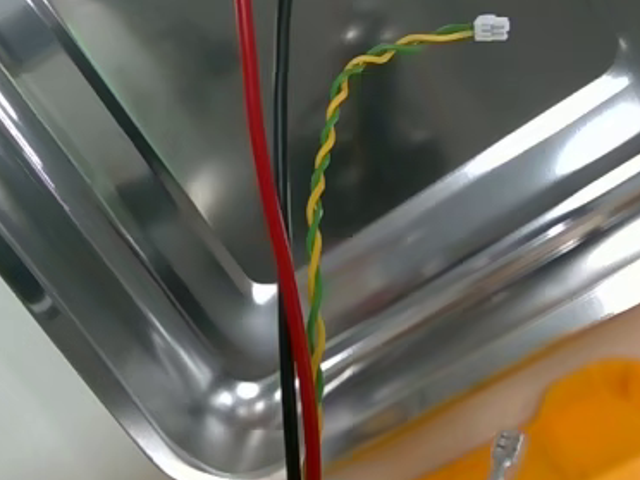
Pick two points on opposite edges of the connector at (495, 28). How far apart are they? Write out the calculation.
Physical size ≈ 1.1 cm
Edge pixels: (473, 28), (510, 28)
Size in pixels = 510 - 473 = 37 px
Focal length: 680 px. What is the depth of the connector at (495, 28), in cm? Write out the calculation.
Distance = focal length × physical size / size in pixels = 680 × 1.1 / 37 = 20.2 cm
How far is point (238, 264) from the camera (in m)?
0.24
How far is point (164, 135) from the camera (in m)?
0.23
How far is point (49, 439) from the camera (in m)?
0.27
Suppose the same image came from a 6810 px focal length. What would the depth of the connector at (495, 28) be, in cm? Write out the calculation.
Distance = focal length × physical size / size in pixels = 6810 × 1.1 / 37 = 202.5 cm
